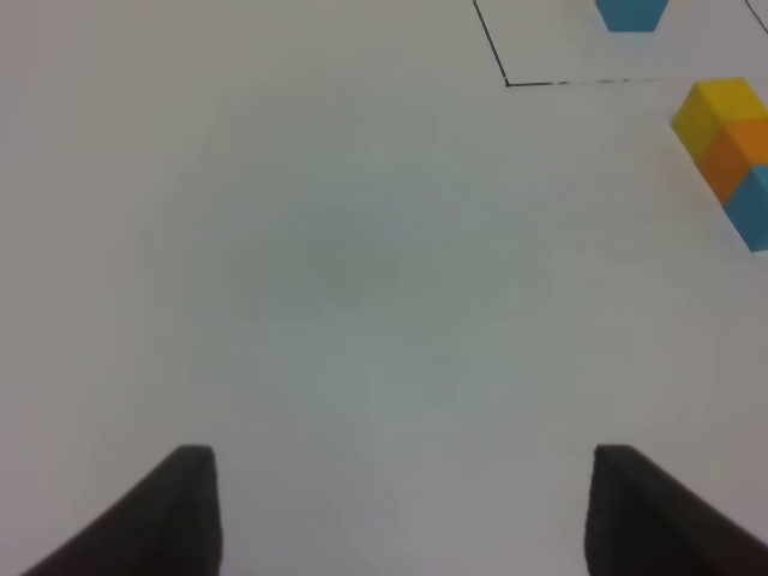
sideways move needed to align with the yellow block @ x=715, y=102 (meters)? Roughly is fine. right 0.21 meters
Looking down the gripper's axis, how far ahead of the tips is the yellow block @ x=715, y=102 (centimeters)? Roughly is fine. 38 centimeters
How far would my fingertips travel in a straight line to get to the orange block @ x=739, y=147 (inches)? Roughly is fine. 16 inches
